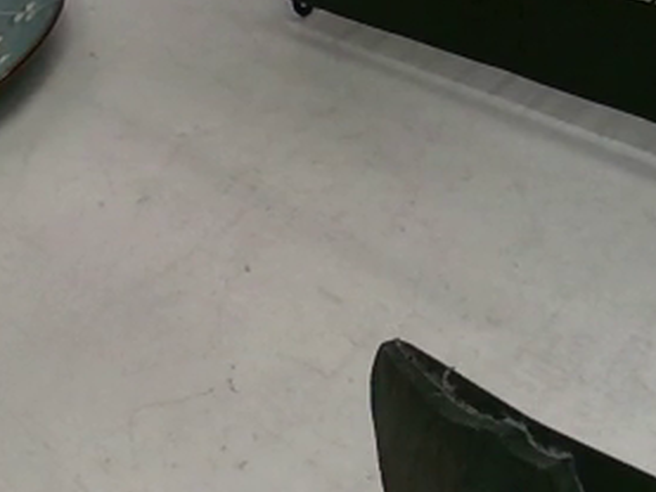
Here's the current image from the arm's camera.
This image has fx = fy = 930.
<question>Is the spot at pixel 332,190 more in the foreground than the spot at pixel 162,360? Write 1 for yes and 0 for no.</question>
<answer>0</answer>
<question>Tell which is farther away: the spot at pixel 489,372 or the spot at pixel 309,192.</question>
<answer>spot at pixel 309,192</answer>
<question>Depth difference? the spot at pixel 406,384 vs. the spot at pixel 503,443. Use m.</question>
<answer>0.032</answer>
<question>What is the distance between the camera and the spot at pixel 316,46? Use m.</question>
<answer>0.478</answer>
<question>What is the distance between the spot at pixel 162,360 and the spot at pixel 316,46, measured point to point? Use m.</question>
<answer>0.202</answer>
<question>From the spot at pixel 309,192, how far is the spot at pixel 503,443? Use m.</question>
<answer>0.305</answer>
